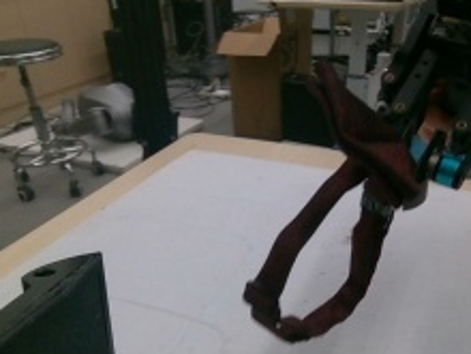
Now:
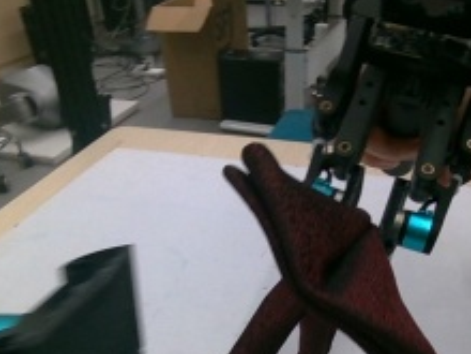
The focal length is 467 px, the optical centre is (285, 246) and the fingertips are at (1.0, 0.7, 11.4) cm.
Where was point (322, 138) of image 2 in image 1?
[384, 101]
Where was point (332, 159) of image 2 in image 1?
[390, 117]
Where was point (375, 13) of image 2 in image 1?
[435, 10]
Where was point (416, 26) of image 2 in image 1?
[467, 20]
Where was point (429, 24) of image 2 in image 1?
out of view
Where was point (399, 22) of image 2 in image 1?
[453, 16]
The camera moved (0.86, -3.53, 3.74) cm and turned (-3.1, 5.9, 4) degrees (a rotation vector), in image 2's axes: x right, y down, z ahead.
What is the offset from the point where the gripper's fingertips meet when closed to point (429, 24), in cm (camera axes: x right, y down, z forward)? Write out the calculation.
Match in image 1: out of view, so can't triangulate
Estimated depth ≈ 20.2 cm
Right of the camera = (x − centre x) × depth ÷ focal length = (429 − 285) × 20.2 ÷ 467 = 6.2 cm
Down from the camera = (y − centre y) × depth ÷ focal length = (24 − 246) × 20.2 ÷ 467 = -9.6 cm
Offset = (right, down, depth) − fingertips = (6.2, -9.6, 20.2) − (1.0, 0.7, 11.4) = (5.2, -10.3, 8.8) cm
Between the fingers? no
